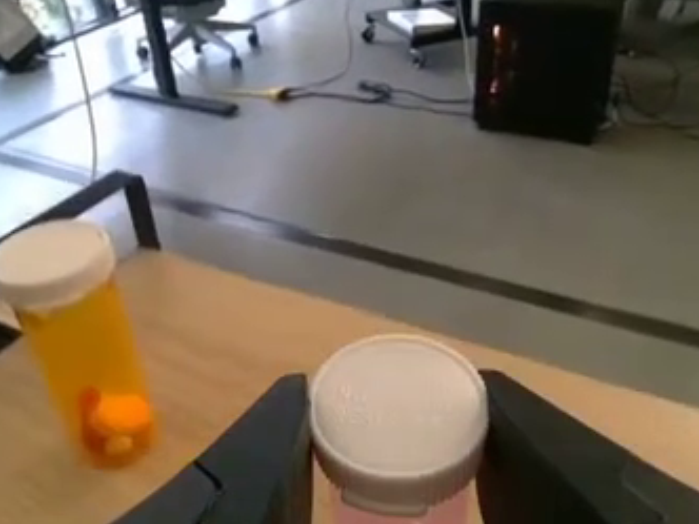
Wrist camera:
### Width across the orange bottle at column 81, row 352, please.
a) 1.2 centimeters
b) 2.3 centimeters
b

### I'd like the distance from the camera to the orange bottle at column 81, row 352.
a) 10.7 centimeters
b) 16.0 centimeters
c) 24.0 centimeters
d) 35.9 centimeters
b

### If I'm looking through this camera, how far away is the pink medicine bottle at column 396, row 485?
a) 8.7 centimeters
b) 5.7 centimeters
a

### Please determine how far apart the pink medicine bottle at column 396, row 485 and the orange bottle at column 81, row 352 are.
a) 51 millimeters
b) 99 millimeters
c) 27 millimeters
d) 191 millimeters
b

